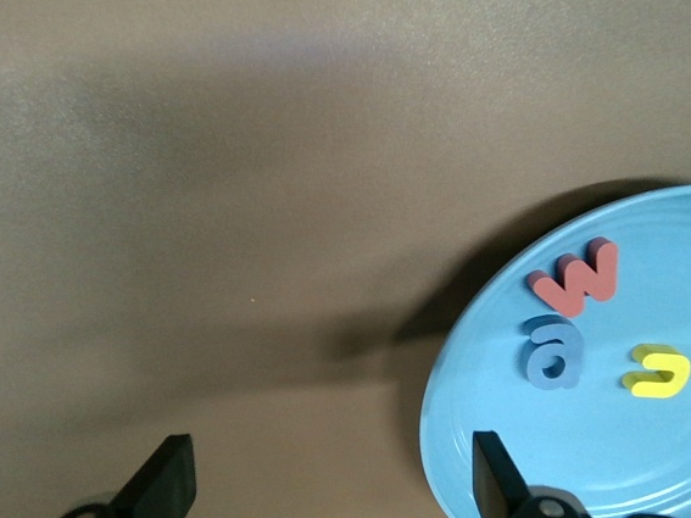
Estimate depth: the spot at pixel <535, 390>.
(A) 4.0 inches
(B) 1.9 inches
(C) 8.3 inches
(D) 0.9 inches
(C)
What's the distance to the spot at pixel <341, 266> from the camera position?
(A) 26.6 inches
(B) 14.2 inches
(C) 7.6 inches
(C)
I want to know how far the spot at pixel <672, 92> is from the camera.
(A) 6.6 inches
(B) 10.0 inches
(A)
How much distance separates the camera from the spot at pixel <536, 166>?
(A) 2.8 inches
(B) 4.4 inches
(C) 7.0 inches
(C)
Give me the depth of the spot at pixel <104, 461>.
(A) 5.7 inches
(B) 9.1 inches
(B)
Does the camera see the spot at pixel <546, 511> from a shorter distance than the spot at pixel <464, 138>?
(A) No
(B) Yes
(B)
